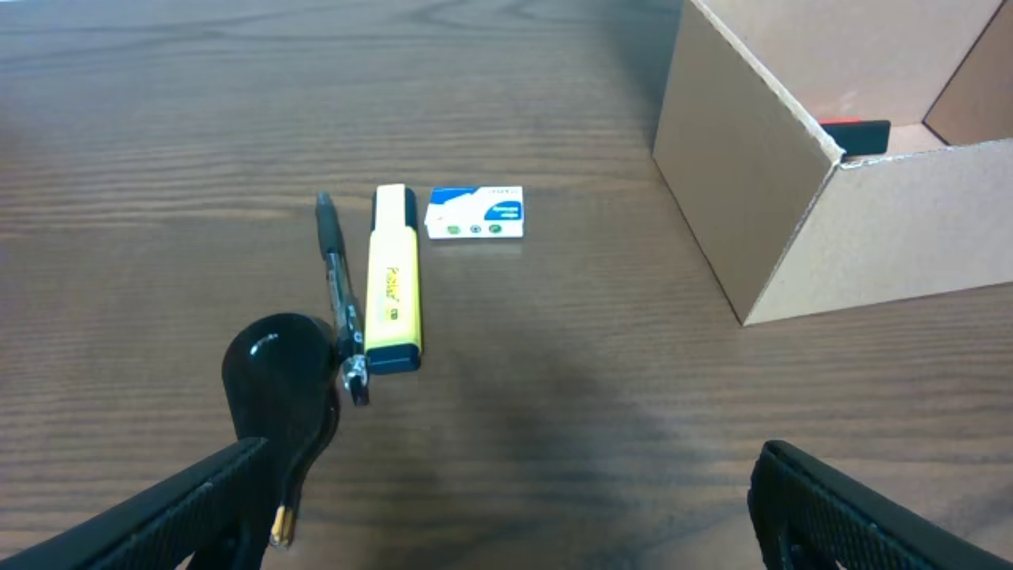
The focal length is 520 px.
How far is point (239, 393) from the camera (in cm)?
21.4
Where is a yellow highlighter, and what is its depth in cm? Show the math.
Pixel: (391, 285)
Endpoints: (368, 278), (418, 278)
Size in the image = 418 - 368 = 50 px
True size ≈ 2.5 cm
Depth = focal length · true size / size in the image = 520 · 2.5 / 50 = 26.0 cm
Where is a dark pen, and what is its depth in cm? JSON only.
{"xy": [328, 230], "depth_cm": 28.2}
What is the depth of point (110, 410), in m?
0.229
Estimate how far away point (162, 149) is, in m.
0.347
